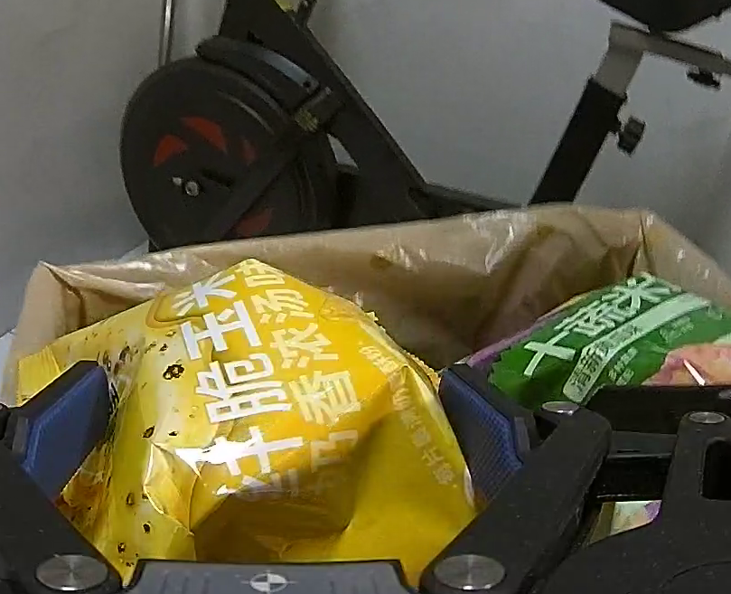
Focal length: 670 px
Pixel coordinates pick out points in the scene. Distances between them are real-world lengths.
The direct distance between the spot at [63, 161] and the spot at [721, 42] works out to 49 in.
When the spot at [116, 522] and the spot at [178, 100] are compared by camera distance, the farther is the spot at [178, 100].
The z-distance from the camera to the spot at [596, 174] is 47 in.
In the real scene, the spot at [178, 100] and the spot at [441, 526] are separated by 45 in, point to point.
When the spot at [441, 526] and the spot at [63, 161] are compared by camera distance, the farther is the spot at [63, 161].
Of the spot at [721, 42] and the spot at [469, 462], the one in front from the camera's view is the spot at [469, 462].
